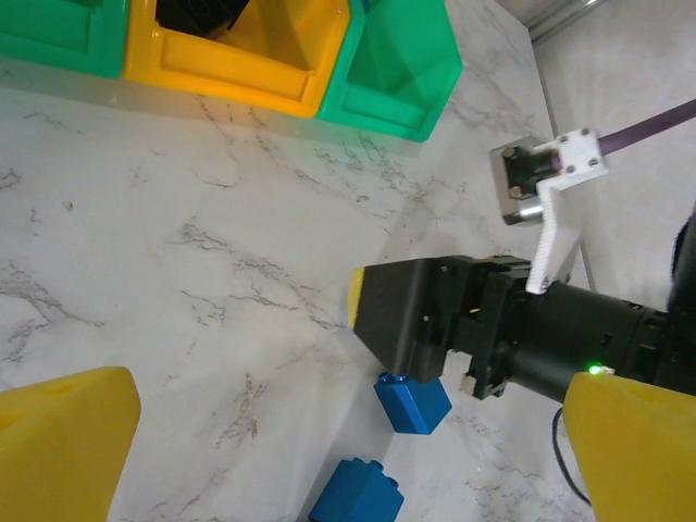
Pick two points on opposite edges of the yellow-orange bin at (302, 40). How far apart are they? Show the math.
Physical size ≈ 12.3 cm
Opposite edges: (125, 58), (335, 58)
Size in pixels = 335 - 125 = 210 px
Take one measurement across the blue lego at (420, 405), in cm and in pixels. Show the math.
Physical size ≈ 4.9 cm
Opposite edges: (380, 401), (450, 409)
Size in pixels = √((450 - 380)² + (409 - 401)²) = 70 px
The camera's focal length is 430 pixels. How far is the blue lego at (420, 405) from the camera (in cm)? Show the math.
Depth = focal length × physical size / size in pixels = 430 × 4.9 / 70 = 30.1 cm
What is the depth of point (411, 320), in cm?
20.1
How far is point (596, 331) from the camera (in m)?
0.179
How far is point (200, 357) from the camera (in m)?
0.229
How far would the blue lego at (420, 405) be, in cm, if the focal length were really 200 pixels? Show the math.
Depth = focal length × physical size / size in pixels = 200 × 4.9 / 70 = 14.0 cm
